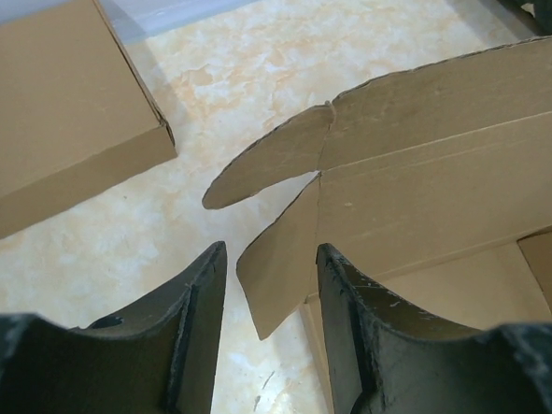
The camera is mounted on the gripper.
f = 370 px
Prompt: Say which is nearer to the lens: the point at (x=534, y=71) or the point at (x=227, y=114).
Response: point at (x=534, y=71)

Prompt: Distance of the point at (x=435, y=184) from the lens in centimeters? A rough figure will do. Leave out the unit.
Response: 22

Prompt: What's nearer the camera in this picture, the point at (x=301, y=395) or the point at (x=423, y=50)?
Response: point at (x=301, y=395)

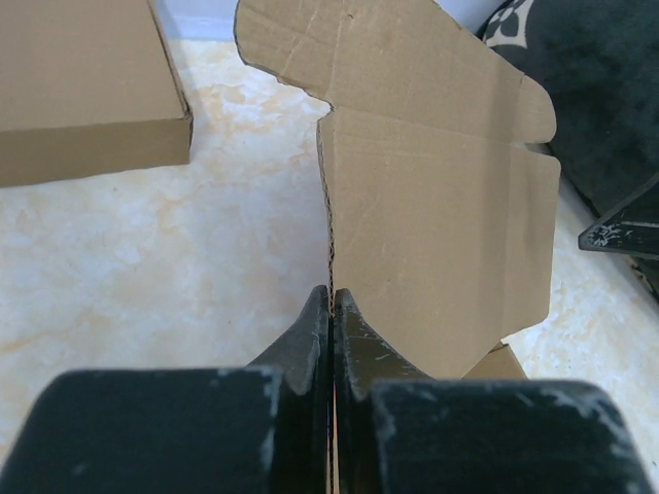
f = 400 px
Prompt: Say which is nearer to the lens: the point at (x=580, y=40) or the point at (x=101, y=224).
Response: point at (x=101, y=224)

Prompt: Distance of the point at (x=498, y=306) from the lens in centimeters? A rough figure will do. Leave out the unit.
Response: 34

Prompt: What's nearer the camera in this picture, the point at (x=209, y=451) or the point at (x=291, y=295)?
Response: point at (x=209, y=451)

